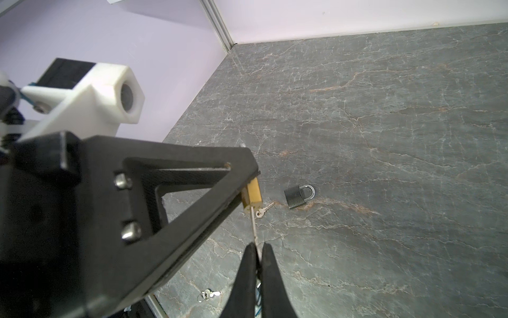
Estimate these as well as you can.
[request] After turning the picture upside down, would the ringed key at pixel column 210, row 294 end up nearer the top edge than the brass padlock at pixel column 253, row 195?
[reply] Yes
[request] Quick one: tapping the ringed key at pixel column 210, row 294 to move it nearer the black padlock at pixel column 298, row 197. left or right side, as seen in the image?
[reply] Left
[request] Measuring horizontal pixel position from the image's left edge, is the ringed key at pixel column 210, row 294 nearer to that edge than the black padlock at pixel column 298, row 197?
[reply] Yes
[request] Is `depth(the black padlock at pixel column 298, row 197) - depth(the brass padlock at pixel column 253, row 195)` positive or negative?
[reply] Positive
